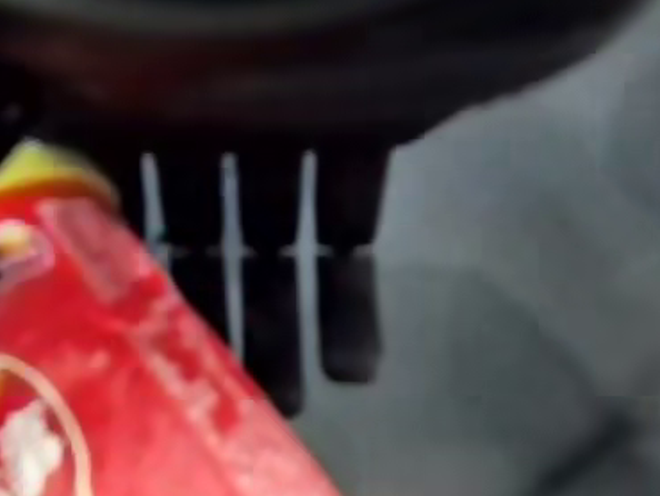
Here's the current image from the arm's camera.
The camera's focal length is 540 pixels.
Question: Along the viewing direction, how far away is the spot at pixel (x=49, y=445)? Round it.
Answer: 7 cm.

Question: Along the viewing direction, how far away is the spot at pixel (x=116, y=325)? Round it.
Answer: 8 cm.

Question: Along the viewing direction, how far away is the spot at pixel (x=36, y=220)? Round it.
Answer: 8 cm.

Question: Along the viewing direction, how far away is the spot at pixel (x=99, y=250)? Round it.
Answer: 8 cm.

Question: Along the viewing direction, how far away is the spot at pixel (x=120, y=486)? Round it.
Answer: 7 cm.

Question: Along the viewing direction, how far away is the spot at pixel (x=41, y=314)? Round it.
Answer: 8 cm.

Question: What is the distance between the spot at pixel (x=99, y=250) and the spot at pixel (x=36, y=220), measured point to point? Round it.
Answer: 1 cm.

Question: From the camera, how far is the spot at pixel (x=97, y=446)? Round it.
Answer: 7 cm.

